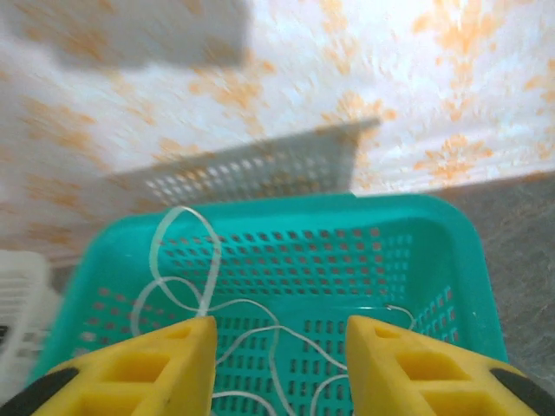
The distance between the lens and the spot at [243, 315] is 294 mm.
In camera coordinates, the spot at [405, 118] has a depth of 245 mm.
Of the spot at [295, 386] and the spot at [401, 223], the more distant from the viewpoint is the spot at [295, 386].
